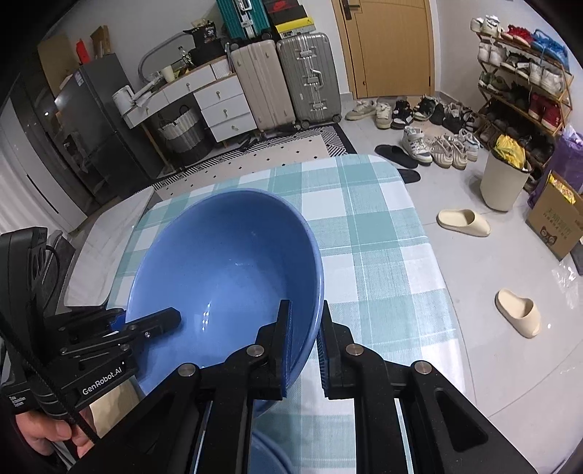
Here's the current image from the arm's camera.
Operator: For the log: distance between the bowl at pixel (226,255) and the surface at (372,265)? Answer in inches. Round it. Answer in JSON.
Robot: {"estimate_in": 8}
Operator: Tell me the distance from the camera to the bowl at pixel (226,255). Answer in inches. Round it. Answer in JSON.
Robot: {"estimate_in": 8}
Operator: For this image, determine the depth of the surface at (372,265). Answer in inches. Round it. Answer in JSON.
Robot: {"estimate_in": 12}
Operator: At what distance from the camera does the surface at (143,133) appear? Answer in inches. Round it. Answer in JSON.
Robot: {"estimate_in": 56}
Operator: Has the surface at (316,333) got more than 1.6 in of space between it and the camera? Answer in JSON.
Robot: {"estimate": true}
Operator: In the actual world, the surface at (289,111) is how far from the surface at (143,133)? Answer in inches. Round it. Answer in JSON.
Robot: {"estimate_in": 53}
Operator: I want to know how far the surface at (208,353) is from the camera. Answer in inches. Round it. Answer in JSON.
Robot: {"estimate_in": 7}
